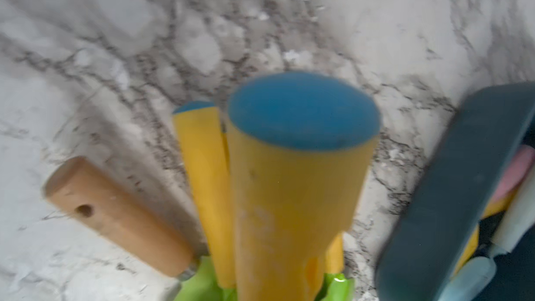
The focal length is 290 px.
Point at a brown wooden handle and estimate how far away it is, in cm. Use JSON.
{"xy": [84, 193], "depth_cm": 12.8}
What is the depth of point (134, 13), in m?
0.155
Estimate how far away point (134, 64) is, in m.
0.159
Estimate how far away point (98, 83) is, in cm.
15.4
